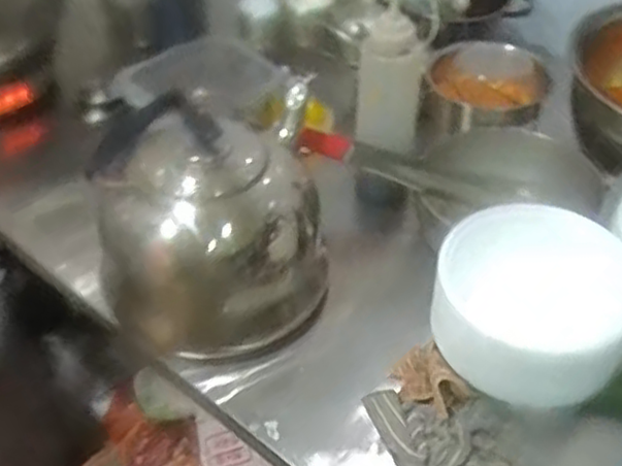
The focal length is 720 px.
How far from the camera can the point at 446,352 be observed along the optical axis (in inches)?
25.89

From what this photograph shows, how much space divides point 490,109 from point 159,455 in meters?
0.827

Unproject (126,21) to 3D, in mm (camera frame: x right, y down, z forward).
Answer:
(-306, -351, 1197)

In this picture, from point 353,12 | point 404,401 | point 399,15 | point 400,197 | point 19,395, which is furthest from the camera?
point 19,395

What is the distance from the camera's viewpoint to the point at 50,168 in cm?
107.7

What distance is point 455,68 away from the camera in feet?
2.964

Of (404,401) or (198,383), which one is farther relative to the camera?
(198,383)

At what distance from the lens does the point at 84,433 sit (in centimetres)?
141.0

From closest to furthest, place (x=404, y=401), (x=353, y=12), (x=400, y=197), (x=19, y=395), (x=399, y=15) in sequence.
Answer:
(x=404, y=401) < (x=399, y=15) < (x=400, y=197) < (x=353, y=12) < (x=19, y=395)

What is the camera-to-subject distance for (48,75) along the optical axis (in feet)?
3.123

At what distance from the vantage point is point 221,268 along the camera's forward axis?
27.38 inches

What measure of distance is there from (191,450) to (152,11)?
0.745 m

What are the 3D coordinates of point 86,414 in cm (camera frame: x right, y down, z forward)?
(-43.2, 35.0, 138.8)

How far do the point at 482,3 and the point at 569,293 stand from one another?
0.542 meters

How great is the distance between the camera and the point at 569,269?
2.227 ft

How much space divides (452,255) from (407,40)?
0.243m

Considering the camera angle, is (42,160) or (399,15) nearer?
(399,15)

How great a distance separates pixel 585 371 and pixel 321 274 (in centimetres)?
26.6

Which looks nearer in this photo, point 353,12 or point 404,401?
point 404,401

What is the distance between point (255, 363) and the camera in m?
0.752

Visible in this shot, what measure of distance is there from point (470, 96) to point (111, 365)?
825 millimetres

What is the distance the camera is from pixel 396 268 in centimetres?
90.4

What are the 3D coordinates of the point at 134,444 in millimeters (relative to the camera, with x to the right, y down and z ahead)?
(-320, 384, 1312)
